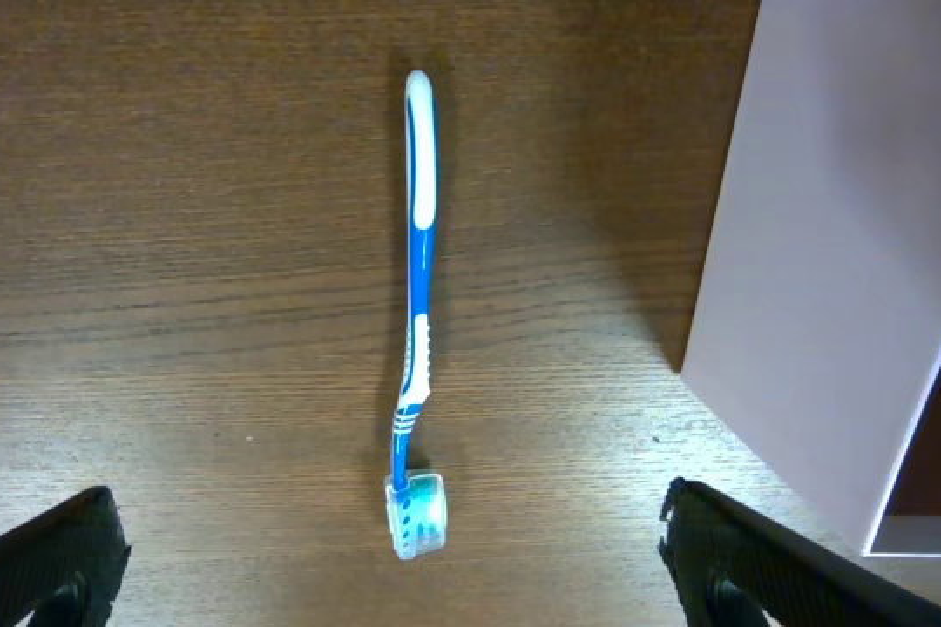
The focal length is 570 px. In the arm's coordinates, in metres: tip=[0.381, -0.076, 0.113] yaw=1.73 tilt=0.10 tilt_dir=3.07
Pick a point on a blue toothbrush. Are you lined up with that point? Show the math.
Blue toothbrush: pixel (412, 486)
Spot straight below the gripper: (391, 290)
Gap right in the image ≈ 0.008 m
Gap up in the image ≈ -0.082 m
Image right, in the arm's axes = (cos(yaw), sin(yaw)) = (cos(1.73), sin(1.73)) = (-0.159, 0.987)
Image up, in the arm's axes = (-sin(yaw), cos(yaw)) = (-0.987, -0.159)
Move = gap right × image right + gap up × image up = 0.008 × (-0.159, 0.987) + (-0.082) × (-0.987, -0.159) = (0.080, 0.021) m
Target = tip + move = (0.381, -0.076) + (0.080, 0.021) = (0.461, -0.055) m
Length of the move = √(0.080² + 0.021²) = 0.083 m
Lined up (within 0.02 m)? 0.083 ≥ 0.02, so no
